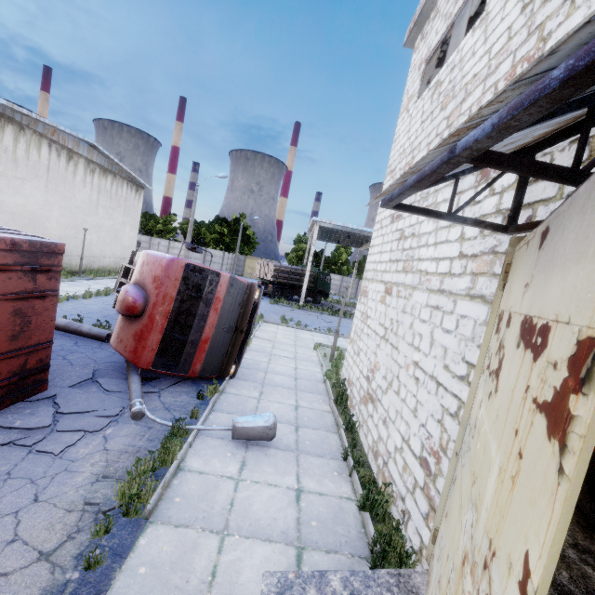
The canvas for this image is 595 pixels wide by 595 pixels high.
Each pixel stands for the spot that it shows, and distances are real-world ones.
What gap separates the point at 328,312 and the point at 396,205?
81.3 feet

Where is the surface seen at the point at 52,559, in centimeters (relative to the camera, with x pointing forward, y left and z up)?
(321, 264, -282)

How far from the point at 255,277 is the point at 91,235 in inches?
1293

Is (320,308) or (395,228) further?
(320,308)

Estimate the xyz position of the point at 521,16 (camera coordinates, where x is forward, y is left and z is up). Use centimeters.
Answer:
(394, -296, 373)

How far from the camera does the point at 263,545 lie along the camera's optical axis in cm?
385

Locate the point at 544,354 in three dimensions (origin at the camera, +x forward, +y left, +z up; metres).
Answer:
(1.36, -1.13, -0.26)

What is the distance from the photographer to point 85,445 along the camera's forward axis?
4953 millimetres

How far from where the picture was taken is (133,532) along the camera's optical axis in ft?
12.1

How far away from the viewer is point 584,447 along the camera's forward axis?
2.72 ft

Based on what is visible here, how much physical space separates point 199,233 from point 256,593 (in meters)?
49.0

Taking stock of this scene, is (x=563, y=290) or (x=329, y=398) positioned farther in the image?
(x=329, y=398)

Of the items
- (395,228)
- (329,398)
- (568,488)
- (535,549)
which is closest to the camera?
(568,488)

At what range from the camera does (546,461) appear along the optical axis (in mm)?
1048

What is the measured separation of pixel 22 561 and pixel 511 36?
8653 mm

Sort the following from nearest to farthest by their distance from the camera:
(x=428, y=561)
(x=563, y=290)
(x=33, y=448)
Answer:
1. (x=563, y=290)
2. (x=428, y=561)
3. (x=33, y=448)

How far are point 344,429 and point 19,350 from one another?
6.70m

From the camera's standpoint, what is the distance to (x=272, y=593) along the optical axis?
3.29m

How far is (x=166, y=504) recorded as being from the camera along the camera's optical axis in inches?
164

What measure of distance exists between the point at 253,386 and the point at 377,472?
4158mm

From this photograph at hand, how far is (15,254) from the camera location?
5004mm

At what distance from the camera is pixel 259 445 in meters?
5.89

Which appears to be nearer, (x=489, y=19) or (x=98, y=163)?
(x=489, y=19)
